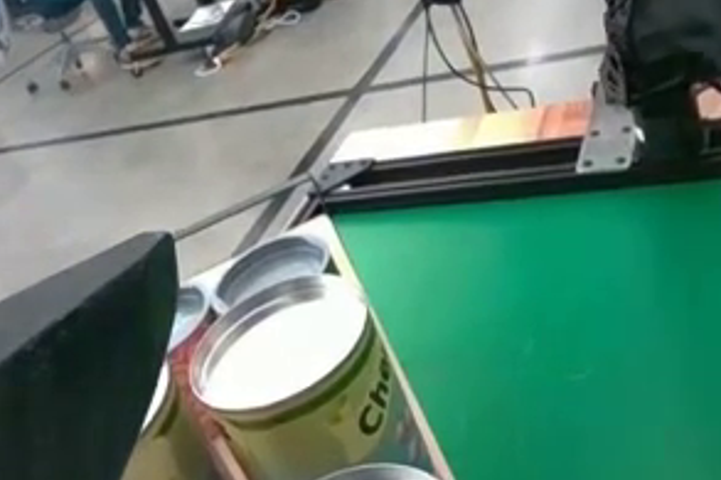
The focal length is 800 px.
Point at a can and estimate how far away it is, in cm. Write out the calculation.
Position in the image: (298, 390)
Edge pixels: (225, 429), (389, 361)
Apparent size = √((389 - 225)² + (429 - 361)²) = 178 px
True size ≈ 5.9 cm
Distance = focal length · true size / apparent size = 800 · 5.9 / 178 = 26.5 cm
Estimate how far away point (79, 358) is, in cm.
8.0
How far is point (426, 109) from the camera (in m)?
3.049
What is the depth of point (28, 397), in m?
0.072
